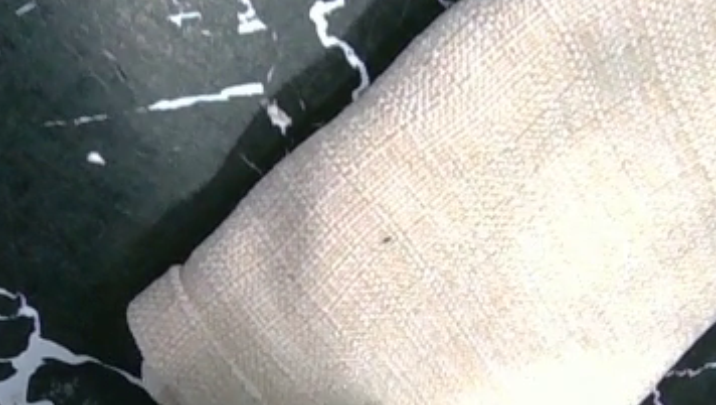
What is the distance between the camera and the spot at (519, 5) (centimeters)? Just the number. 12.8
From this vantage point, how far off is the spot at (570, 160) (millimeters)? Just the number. 131
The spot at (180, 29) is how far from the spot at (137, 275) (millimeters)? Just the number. 38
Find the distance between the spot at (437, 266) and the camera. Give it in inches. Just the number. 5.1
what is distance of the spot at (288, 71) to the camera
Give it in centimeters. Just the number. 13.3
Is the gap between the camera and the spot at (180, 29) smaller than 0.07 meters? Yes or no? no
